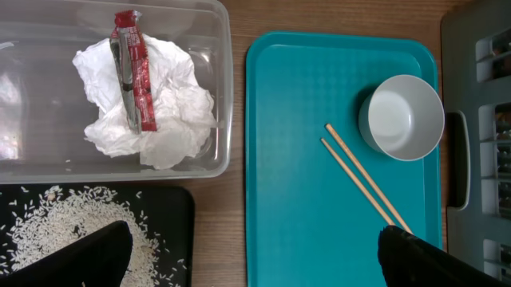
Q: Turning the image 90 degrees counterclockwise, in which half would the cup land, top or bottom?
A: top
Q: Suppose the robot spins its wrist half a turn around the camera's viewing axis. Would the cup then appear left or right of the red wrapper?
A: left
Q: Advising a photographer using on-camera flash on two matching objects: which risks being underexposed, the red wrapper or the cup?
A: the cup
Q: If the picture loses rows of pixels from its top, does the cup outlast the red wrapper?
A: yes
